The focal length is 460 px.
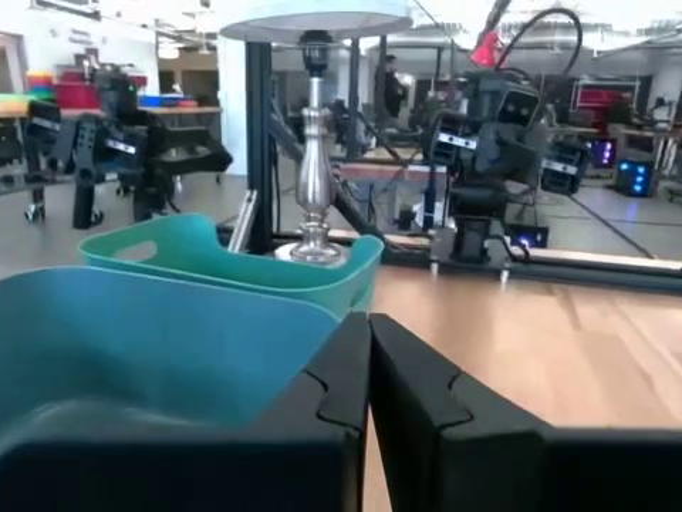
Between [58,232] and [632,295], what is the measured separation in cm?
383.6

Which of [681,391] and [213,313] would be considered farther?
[681,391]

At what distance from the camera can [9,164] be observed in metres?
3.58

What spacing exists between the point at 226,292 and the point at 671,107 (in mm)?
6330

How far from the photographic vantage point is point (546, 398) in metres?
0.43

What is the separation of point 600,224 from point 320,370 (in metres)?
5.04

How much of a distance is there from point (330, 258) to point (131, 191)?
1.468 ft

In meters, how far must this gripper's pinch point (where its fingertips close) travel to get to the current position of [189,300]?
0.27

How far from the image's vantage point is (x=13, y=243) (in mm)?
3218

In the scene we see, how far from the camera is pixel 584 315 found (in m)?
0.61

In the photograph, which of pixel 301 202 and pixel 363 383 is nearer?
pixel 363 383

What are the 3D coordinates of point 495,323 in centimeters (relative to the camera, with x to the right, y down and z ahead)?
(18.9, 8.3, 57.5)

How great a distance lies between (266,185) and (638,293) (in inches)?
23.53

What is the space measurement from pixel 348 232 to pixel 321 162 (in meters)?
0.20

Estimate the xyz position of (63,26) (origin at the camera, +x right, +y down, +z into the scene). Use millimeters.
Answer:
(-3002, -2479, 4837)

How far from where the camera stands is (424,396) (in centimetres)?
6.8

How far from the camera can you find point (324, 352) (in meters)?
0.08

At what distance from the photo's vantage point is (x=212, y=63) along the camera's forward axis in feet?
17.10

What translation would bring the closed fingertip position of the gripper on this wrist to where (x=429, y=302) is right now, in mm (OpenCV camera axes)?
(112, 45, 522)

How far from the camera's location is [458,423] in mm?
60

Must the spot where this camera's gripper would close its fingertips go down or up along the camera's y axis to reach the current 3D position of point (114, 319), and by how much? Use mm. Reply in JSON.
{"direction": "down", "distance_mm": 34}

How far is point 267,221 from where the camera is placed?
0.81m

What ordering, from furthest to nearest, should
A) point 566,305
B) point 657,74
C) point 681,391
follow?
1. point 657,74
2. point 566,305
3. point 681,391

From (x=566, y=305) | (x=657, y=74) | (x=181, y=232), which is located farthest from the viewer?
(x=657, y=74)

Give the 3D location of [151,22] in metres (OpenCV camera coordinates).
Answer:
(-2.136, -2.629, 5.075)

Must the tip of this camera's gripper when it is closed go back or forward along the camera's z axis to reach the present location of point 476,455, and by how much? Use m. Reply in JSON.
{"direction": "back", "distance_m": 0.059}

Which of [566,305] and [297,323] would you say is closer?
[297,323]
